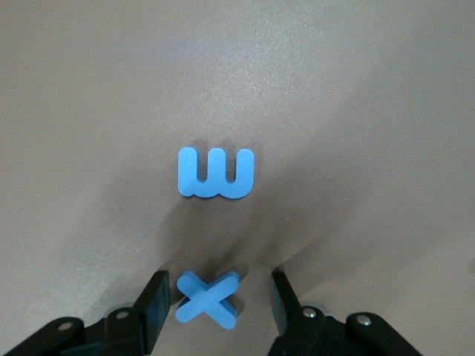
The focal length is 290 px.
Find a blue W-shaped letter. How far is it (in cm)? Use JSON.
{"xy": [217, 185], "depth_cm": 13.8}
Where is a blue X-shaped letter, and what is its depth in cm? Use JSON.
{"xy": [205, 298], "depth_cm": 14.5}
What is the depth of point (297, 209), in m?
0.144
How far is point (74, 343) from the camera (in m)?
0.103
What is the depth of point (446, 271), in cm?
14.6
